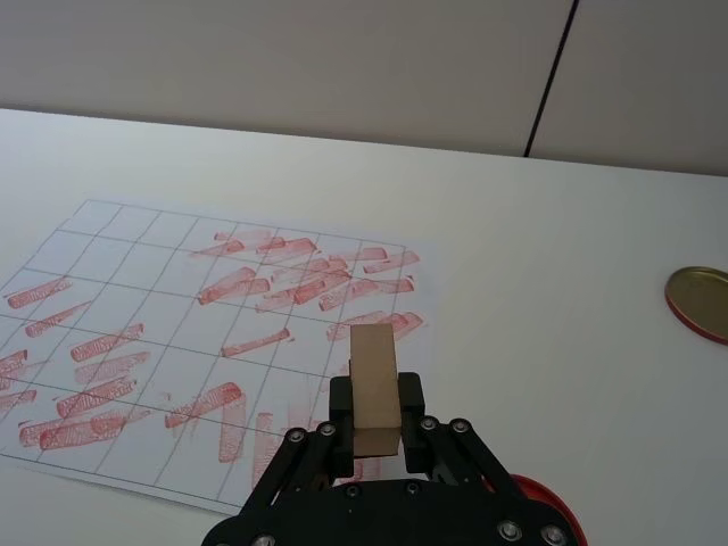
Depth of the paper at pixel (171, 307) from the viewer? 29.3 cm
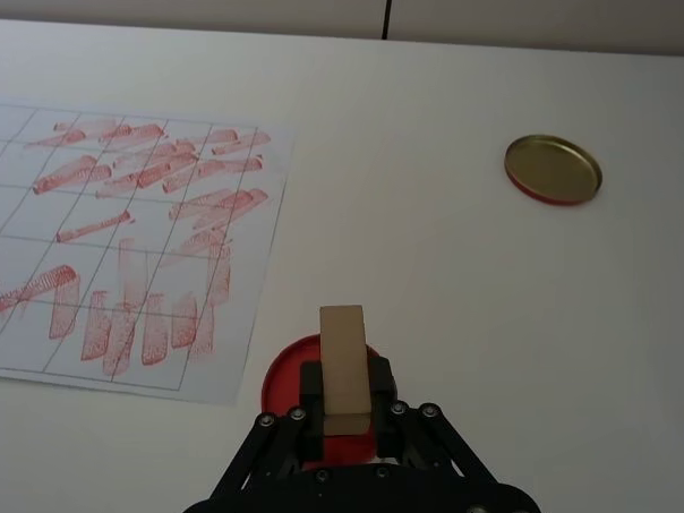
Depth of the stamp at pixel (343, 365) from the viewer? 16.5 cm
